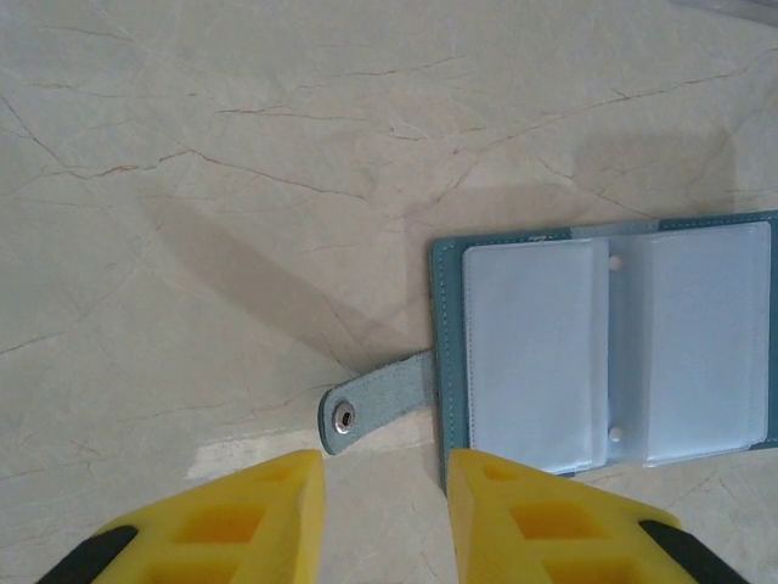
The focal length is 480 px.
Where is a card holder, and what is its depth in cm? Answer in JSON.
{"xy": [616, 347], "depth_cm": 18.9}
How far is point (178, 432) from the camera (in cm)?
16.4
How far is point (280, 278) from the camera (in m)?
0.17
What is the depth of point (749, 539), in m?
0.23
